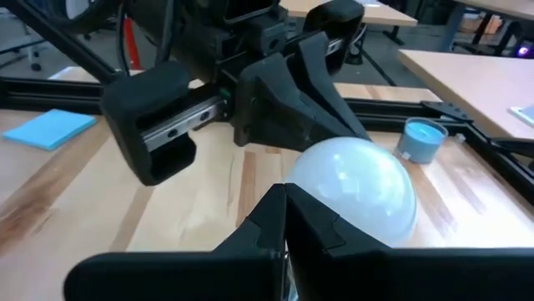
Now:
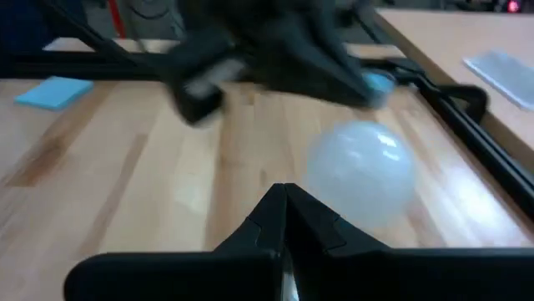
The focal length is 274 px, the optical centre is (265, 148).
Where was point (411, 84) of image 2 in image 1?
[459, 135]
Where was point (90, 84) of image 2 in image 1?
[93, 120]
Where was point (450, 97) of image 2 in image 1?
[512, 153]
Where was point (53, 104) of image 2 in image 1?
[47, 142]
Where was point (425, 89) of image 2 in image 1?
[477, 141]
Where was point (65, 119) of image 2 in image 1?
[57, 163]
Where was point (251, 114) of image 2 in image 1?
[277, 166]
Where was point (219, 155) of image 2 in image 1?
[240, 219]
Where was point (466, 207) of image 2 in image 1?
out of view
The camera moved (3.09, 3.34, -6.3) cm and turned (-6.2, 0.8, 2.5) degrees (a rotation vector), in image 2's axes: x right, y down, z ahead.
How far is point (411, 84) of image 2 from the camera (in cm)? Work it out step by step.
Same point in image 1: (459, 135)
Lens distortion: small
Corrected for the turn = (459, 135) rotated by (6.2, -0.8, -2.5) degrees = (454, 97)
Parallax in x = 454 − 411 = 43 px
Pixels from centre = 454 − 265 = 189 px
Depth = (focal length × move right − pixels from centre × move ahead) ÷ parallax = (274 × 3.09 − 189 × (-6.3)) ÷ 43 = (846.66 − (-1190.7)) ÷ 43 = 2037.36 ÷ 43 = 47.4 cm
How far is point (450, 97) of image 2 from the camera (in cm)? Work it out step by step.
Same point in image 1: (512, 153)
Lens distortion: small
Corrected for the turn = (512, 153) rotated by (6.2, -0.8, -2.5) degrees = (506, 113)
Parallax in x = 506 − 450 = 56 px
Pixels from centre = 506 − 265 = 241 px
Depth = (focal length × move right − pixels from centre × move ahead) ÷ parallax = (274 × 3.09 − 241 × (-6.3)) ÷ 56 = (846.66 − (-1518.3)) ÷ 56 = 2364.96 ÷ 56 = 42.2 cm
